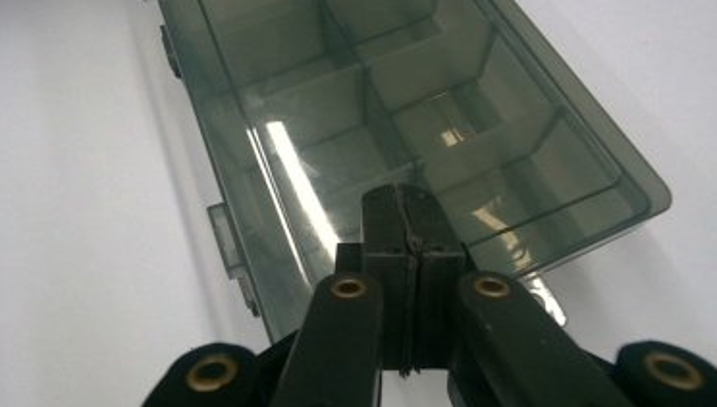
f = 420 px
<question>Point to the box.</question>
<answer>367,107</answer>
